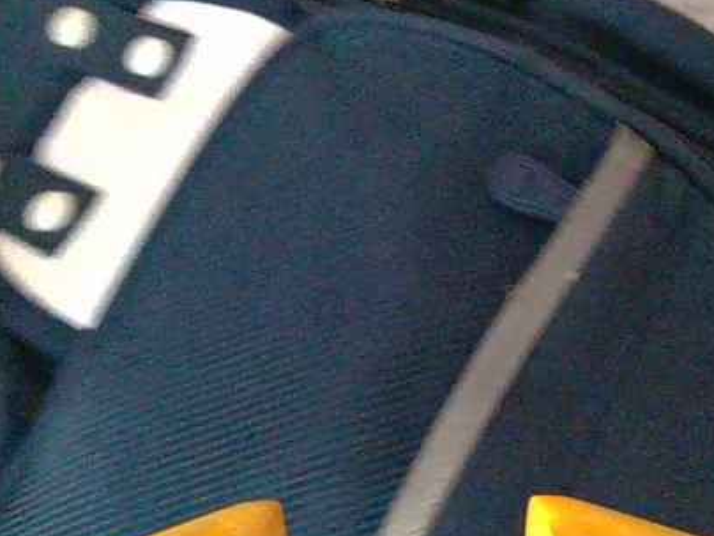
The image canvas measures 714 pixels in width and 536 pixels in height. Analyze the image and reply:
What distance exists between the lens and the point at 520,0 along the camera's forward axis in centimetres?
21.7

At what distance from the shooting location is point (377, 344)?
0.16 meters

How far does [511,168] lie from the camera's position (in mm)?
173

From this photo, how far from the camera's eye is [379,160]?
0.18 meters

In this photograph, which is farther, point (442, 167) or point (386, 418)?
point (442, 167)

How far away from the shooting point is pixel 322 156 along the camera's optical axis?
0.610ft

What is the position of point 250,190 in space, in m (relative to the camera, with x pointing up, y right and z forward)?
(0.021, -0.028, 0.187)

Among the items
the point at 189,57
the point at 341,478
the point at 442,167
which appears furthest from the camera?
the point at 189,57

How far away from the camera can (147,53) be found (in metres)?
0.23

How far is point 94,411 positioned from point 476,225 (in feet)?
0.34

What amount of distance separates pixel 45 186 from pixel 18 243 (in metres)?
0.02

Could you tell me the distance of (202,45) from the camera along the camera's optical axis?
0.22 meters

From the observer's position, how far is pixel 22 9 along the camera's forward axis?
25.6 cm

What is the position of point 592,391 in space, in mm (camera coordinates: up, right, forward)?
(-28, 53, 151)

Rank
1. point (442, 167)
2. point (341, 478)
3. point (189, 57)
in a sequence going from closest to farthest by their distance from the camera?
point (341, 478) < point (442, 167) < point (189, 57)

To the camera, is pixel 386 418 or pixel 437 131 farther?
pixel 437 131

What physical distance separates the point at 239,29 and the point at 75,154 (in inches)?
2.59

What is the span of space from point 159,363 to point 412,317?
0.06 meters

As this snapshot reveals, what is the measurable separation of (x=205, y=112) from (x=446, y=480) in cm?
13.0

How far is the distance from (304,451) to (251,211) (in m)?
0.07

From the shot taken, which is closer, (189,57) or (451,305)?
(451,305)

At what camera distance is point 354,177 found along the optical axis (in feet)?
0.59

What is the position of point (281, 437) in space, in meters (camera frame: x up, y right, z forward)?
(-0.038, -0.017, 0.154)
